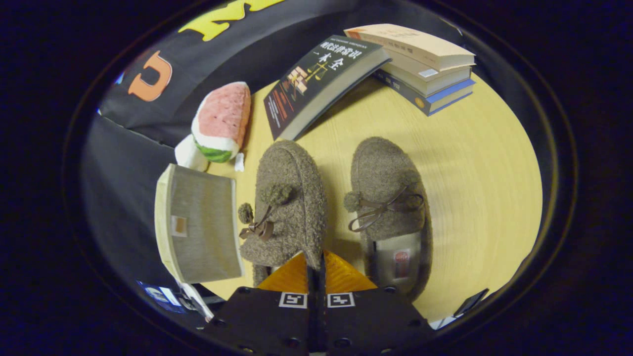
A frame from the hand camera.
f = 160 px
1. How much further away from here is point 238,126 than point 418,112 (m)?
0.109 meters
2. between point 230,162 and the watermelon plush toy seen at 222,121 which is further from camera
Point 230,162
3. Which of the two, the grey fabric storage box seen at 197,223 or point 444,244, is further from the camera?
The grey fabric storage box seen at 197,223
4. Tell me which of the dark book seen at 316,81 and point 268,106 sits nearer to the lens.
The dark book seen at 316,81
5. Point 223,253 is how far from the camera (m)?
0.253 meters
